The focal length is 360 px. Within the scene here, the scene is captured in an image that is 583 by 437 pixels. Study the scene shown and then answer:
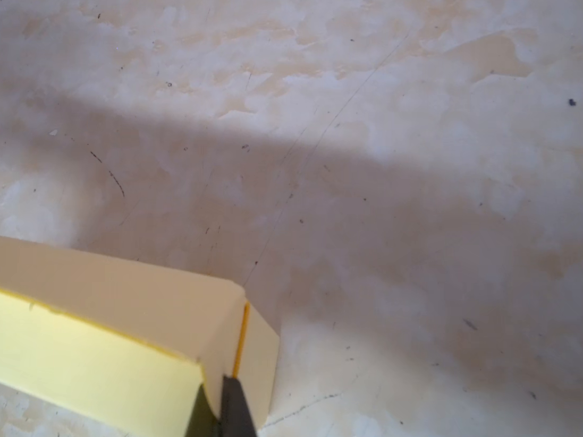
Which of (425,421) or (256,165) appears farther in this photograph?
(256,165)

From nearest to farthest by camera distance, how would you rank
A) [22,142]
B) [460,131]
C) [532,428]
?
[532,428] → [460,131] → [22,142]

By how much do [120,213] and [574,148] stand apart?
256 mm

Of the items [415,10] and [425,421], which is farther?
[415,10]

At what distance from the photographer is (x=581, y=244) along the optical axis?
204mm

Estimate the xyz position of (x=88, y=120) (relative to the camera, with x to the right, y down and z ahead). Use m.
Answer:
(-0.154, -0.070, 0.243)

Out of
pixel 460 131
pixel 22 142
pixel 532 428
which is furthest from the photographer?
pixel 22 142

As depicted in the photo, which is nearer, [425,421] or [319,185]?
[425,421]

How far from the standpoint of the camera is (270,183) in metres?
0.222

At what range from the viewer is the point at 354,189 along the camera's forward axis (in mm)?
217

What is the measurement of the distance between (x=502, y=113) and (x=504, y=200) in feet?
0.153

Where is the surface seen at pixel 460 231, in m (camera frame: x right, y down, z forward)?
(0.083, 0.005, 0.209)

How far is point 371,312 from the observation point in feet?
0.662

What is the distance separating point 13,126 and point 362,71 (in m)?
0.269

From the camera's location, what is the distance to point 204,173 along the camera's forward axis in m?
0.227

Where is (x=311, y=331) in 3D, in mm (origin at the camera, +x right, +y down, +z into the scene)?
(8, 56, 201)

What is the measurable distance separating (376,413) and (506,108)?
0.166 metres

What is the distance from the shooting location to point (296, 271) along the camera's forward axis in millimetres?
209

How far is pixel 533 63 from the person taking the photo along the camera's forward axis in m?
0.227

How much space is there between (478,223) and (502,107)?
0.064 m

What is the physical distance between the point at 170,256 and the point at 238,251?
0.143 ft

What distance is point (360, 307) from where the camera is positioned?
20.3 centimetres

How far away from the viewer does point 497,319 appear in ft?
0.650
